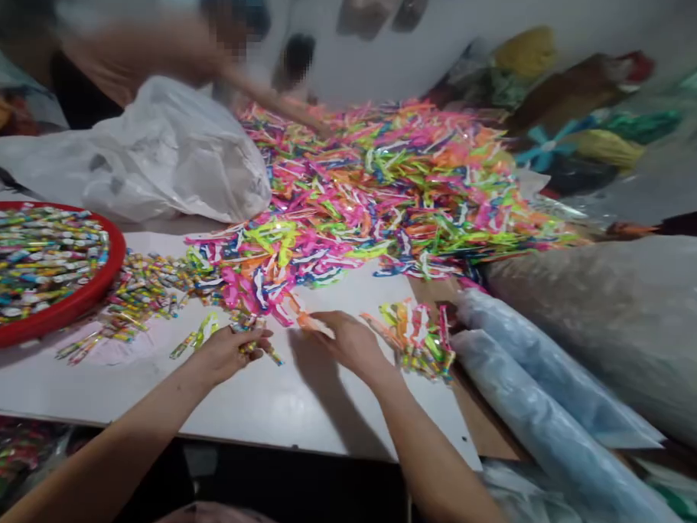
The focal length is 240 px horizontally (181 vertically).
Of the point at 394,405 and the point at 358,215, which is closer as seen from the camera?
the point at 394,405

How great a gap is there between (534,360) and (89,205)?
1.042 m

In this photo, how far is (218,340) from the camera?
0.284 m

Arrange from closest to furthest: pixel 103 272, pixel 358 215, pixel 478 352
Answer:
pixel 103 272 → pixel 478 352 → pixel 358 215

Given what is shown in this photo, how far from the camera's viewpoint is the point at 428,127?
94.9 centimetres

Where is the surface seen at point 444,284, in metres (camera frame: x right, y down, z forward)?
(0.243, 0.087, 0.766)

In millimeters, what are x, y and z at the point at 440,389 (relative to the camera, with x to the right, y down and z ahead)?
(150, 298, 478)

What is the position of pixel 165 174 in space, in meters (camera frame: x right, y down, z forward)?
(-0.428, -0.279, 0.476)

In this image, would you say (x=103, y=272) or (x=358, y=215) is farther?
(x=358, y=215)

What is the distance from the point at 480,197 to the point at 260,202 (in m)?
0.649

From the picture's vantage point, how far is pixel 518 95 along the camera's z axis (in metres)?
2.025

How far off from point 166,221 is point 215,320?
0.394m

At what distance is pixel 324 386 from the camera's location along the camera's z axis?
1.248 feet

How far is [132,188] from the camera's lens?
383 mm

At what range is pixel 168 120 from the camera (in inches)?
19.79

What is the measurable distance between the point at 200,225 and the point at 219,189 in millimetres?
146

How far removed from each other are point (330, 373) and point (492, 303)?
40.0 cm

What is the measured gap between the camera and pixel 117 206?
39.2cm

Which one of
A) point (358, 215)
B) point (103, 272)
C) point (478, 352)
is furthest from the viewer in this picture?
point (358, 215)

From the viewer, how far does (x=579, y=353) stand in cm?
57.8

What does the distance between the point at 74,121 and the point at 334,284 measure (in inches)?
50.55

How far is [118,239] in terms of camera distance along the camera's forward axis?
32.6 centimetres
